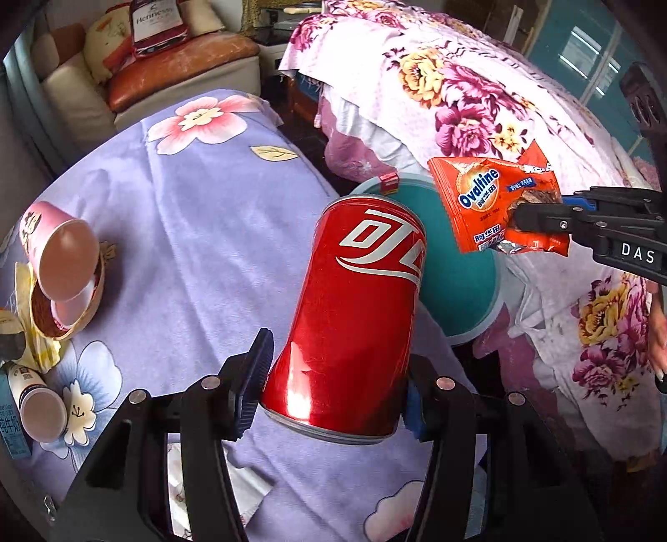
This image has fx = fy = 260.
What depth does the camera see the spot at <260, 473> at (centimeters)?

Around 13.0 cm.

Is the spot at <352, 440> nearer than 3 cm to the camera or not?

No.

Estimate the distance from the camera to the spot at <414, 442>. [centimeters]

Around 14.7 cm.

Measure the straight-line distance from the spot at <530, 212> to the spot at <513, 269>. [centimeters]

Around 33.1 cm.

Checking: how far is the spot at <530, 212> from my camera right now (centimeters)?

Around 12.3 cm.

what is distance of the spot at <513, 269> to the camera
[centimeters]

Around 37.6 cm.

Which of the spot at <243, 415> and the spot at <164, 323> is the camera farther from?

The spot at <164, 323>.

